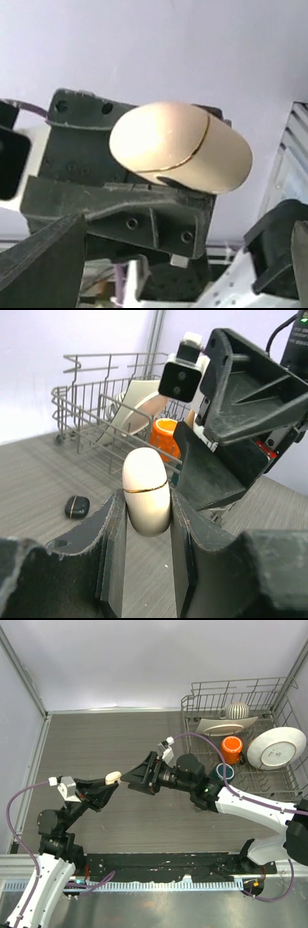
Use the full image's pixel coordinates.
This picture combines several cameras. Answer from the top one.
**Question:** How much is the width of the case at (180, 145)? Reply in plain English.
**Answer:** 2.7 cm or so.

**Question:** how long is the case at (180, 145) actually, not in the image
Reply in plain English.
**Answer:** Looks like 5.2 cm.

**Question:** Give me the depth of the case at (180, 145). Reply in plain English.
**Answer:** It's roughly 14.5 cm from the lens.

